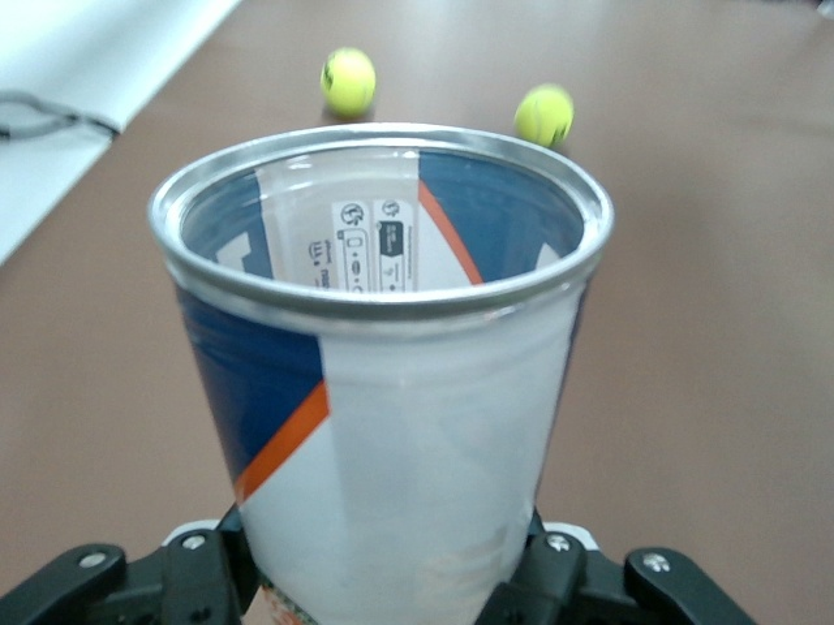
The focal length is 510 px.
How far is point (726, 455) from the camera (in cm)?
38.1
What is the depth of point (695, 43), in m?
0.939
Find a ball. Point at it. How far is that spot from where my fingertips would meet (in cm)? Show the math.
Where the fingertips would meet: pixel (389, 508), depth ≈ 16.4 cm
Ball: pixel (348, 77), depth ≈ 59.0 cm
Forward = object depth − fingertip depth = 59.0 − 16.4 = 42.6 cm
Right of the fingertips ≈ -7.5 cm
Down from the fingertips ≈ -34.5 cm
Straight-line distance = √(forward² + right² + down²) = √(42.6² + (-7.5)² + (-34.5)²) = 55.3 cm
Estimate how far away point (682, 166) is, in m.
0.648
